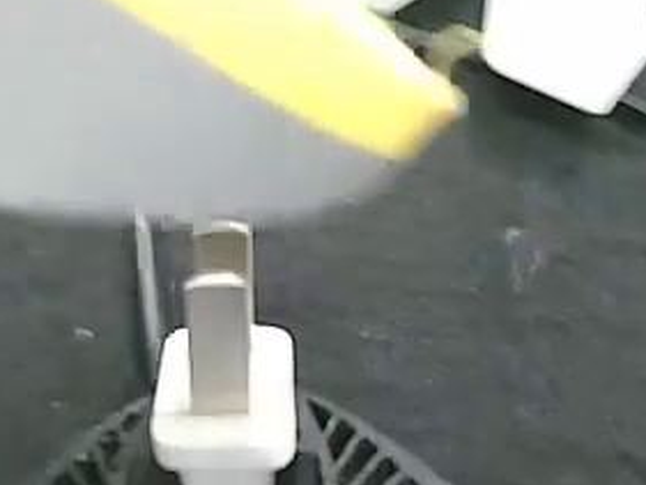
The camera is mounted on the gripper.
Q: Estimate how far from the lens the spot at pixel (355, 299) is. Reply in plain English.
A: The depth of the spot at pixel (355, 299) is 19.7 cm.
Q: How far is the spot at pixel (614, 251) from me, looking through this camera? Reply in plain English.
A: From the viewpoint of this photo, the spot at pixel (614, 251) is 22.3 cm away.
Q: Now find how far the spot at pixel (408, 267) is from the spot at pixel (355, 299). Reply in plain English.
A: The distance separating the spot at pixel (355, 299) and the spot at pixel (408, 267) is roughly 1.4 cm.
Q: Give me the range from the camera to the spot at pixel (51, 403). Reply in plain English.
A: The spot at pixel (51, 403) appears at a camera distance of 17.0 cm.
